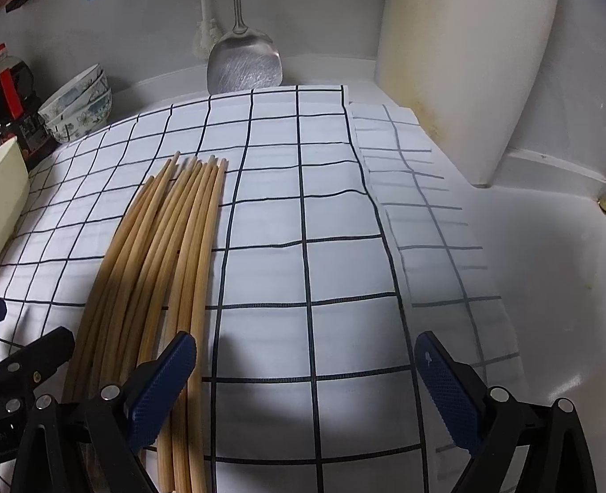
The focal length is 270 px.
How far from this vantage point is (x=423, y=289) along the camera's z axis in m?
0.141

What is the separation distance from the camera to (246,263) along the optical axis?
0.153 meters

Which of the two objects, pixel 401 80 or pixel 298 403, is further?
pixel 401 80

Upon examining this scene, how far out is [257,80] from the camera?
277 millimetres

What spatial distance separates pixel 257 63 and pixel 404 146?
0.637 ft

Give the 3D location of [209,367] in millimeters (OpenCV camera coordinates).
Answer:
(-45, 57, 117)

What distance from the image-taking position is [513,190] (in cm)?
20.8

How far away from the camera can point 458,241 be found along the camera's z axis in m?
0.164

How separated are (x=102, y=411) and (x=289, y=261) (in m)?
0.119

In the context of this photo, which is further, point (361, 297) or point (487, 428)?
point (361, 297)

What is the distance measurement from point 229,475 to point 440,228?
0.622 ft

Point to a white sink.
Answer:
(561,273)

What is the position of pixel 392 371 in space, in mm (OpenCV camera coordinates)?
(42, 58, 113)

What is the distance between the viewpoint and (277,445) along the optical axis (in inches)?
3.70

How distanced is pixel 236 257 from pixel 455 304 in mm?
129

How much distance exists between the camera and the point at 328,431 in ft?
0.321

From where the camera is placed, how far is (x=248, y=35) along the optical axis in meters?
0.253

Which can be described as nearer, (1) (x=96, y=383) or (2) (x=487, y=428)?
(2) (x=487, y=428)
